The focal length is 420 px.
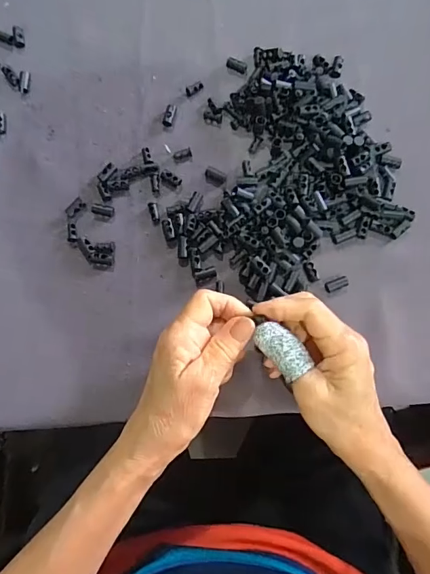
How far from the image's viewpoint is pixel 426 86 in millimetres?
384

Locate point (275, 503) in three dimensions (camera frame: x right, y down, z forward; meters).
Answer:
(0.066, 0.237, 0.455)

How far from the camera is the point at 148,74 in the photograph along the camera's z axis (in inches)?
15.32

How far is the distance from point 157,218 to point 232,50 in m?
0.181

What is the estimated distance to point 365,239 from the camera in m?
0.356

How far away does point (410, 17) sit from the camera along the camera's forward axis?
15.86 inches

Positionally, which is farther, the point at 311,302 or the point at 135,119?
the point at 135,119

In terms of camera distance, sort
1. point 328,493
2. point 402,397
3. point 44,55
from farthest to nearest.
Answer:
point 328,493 > point 44,55 > point 402,397

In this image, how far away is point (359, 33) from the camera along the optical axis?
0.401 m

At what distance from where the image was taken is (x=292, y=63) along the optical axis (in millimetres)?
379

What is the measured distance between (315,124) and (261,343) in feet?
0.668

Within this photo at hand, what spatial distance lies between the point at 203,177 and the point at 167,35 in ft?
0.501

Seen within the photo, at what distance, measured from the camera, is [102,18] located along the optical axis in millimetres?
405

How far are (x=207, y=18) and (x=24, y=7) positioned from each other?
17.7 cm

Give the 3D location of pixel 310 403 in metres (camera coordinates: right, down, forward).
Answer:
(0.062, 0.076, 0.270)

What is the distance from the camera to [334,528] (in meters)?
0.435

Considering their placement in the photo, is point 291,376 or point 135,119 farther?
point 135,119

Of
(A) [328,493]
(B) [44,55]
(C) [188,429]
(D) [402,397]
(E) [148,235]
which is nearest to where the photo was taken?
(C) [188,429]

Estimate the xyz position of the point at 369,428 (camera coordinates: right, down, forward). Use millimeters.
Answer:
(100, 92, 270)

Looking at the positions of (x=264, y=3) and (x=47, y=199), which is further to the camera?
(x=264, y=3)

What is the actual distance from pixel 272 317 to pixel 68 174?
22.4 cm

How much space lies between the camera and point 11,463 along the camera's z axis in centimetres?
47.1

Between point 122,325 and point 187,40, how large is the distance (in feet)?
0.908
